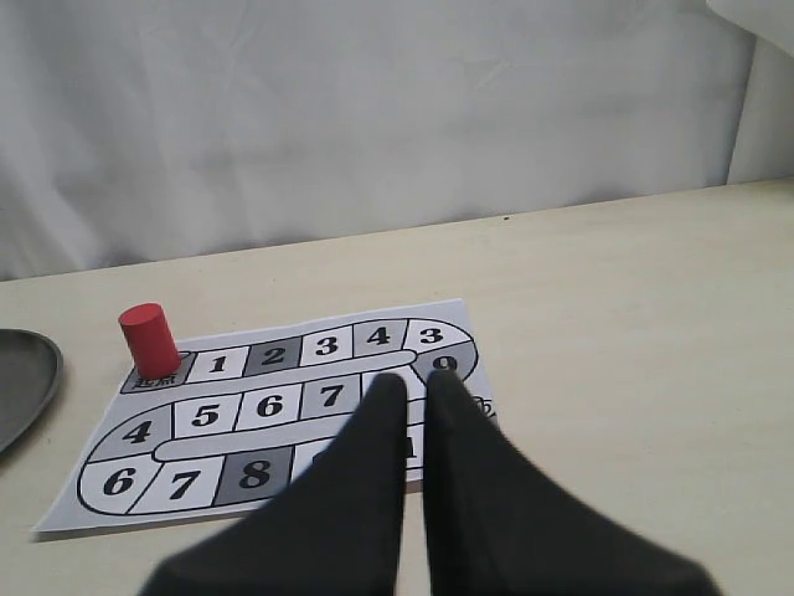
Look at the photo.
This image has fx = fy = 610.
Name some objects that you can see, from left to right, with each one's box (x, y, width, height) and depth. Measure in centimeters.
- white numbered board mat: [35, 300, 460, 233], 45.5 cm
- red cylinder: [119, 303, 62, 77], 50.0 cm

